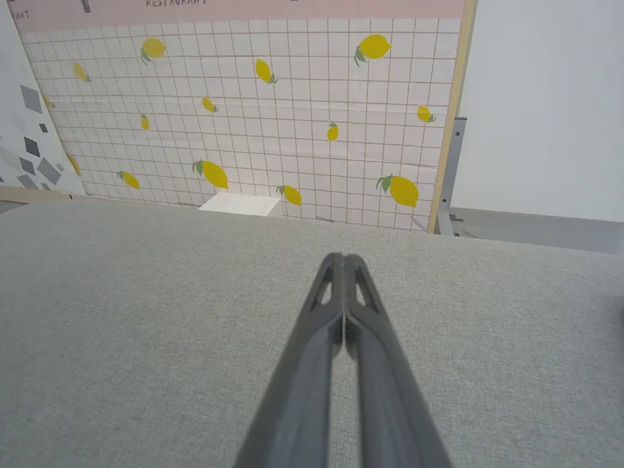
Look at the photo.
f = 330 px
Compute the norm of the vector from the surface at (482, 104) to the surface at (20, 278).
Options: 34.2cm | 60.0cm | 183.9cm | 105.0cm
105.0cm
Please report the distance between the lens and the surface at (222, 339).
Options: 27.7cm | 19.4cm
27.7cm
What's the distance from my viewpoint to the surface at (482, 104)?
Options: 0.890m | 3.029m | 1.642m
0.890m
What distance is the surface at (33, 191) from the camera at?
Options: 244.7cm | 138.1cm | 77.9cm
138.1cm
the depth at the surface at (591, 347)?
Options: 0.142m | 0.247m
0.247m
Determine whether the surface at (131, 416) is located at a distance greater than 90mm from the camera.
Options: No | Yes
Yes
